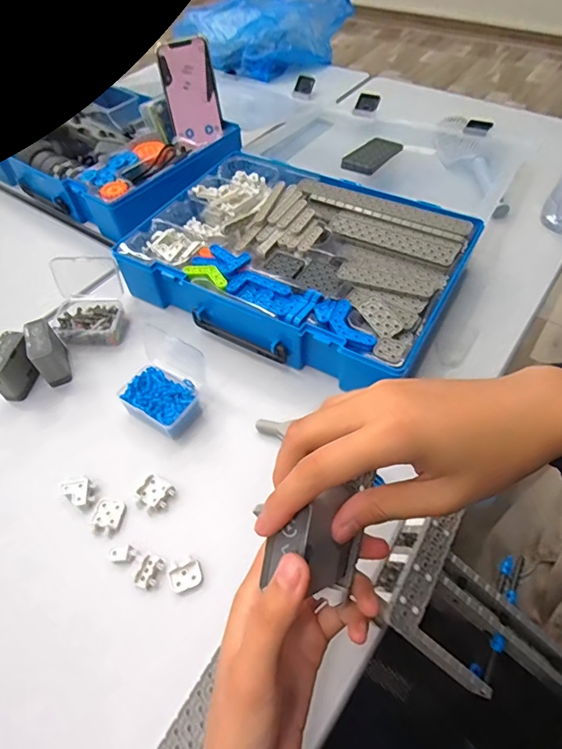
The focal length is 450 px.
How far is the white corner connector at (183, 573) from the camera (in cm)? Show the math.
Edges: (168, 581), (201, 568)
Physical size ≈ 2.9 cm
Size in the image = √((201 - 168)² + (581 - 568)²) = 35 px
Distance from the camera = focal length · physical size / size in the image = 450 · 2.9 / 35 = 37.3 cm
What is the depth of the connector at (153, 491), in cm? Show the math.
Edges: (165, 479), (144, 508)
Physical size ≈ 3.2 cm
Size in the image = √((165 - 144)² + (508 - 479)²) = 36 px
Distance from the camera = focal length · physical size / size in the image = 450 · 3.2 / 36 = 40.0 cm
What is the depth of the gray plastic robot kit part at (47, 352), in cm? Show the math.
Edges: (26, 323), (68, 382)
Physical size ≈ 7.9 cm
Size in the image = √((68 - 26)² + (382 - 323)²) = 72 px
Distance from the camera = focal length · physical size / size in the image = 450 · 7.9 / 72 = 49.4 cm
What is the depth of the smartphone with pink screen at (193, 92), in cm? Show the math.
Edges: (178, 40), (203, 147)
Physical size ≈ 16.7 cm
Size in the image = √((203 - 178)² + (147 - 40)²) = 110 px
Distance from the camera = focal length · physical size / size in the image = 450 · 16.7 / 110 = 68.3 cm
